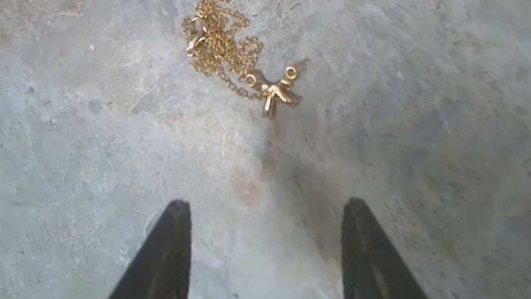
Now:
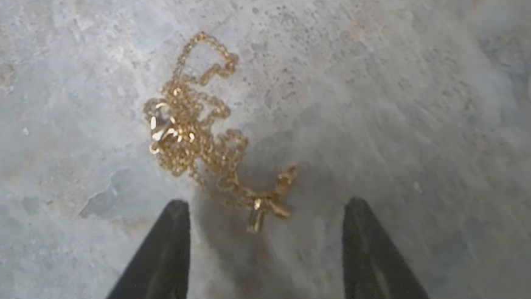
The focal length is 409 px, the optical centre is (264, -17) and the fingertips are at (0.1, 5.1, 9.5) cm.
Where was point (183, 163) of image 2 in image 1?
[213, 65]
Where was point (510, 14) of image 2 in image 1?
out of view
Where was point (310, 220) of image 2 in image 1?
[313, 107]
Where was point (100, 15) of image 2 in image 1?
out of view
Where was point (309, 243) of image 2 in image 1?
[313, 126]
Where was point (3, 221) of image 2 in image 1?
[73, 120]
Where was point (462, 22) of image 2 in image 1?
out of view
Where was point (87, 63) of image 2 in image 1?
out of view
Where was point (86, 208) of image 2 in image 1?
[137, 106]
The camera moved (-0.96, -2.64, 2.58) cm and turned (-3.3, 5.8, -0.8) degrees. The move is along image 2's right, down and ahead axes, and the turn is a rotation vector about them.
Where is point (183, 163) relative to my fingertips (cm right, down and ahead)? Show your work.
Same point in image 1: (213, 65)
Lens distortion: small
Without the rotation = (213, 65) rotated by (3.3, -5.8, 0.8) degrees = (170, 41)
Shift in y = 41 - 163 = -122 px
Pixels from centre = 41 - (-17) = 58 px
Depth = (focal length × move down - pixels from centre × move ahead) / shift = (409 × (-2.64) - 58 × 2.58) / (-122) = (-1079.76 - 149.64) / (-122) = -1229.4 / (-122) = 10.1 cm
Right of the camera ≈ -2.0 cm
Down from the camera ≈ 4.1 cm
Offset = (right, down, depth) - fingertips = (-2.0, 4.1, 10.1) - (0.1, 5.1, 9.5) = (-2.1, -1.0, 0.6) cm
If I closed now, would that point be between the fingertips? maybe
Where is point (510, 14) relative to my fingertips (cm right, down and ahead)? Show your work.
Same point in image 1: out of view, so can't triangulate
Estimated depth ≈ 9.3 cm
Right of the camera = (x - centre x) × depth / focal length = (510 - 264) × 9.3 / 409 = 5.6 cm
Down from the camera = (y - centre y) × depth / focal length = (14 - (-17)) × 9.3 / 409 = 0.7 cm
Offset = (right, down, depth) - fingertips = (5.6, 0.7, 9.3) - (0.1, 5.1, 9.5) = (5.5, -4.4, -0.2) cm
If I closed now, would that point be between the fingertips? no
